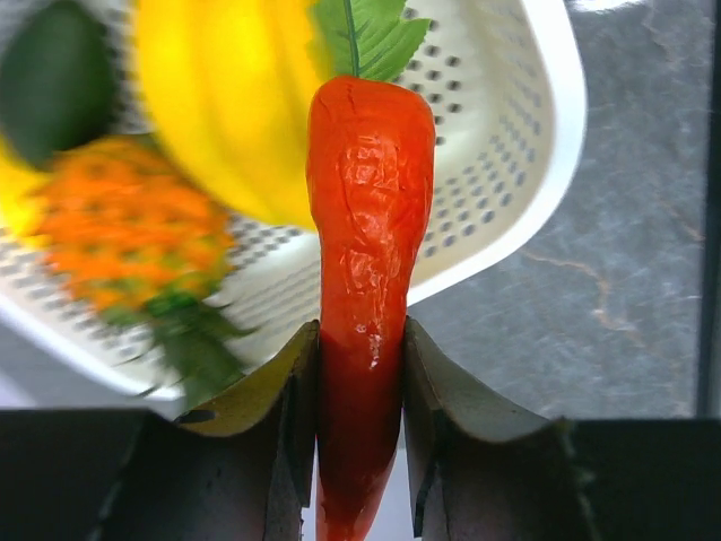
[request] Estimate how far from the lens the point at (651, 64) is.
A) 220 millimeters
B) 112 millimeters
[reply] A)
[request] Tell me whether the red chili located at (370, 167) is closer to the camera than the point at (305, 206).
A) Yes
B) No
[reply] A)
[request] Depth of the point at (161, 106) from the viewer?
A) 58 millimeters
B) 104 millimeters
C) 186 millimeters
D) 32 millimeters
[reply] C)
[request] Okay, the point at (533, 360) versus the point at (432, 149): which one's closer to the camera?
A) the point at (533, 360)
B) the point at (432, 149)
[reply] B)
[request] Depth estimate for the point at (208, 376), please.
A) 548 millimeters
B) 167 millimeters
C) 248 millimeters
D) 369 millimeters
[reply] C)
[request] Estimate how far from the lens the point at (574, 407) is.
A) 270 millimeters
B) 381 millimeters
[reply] B)
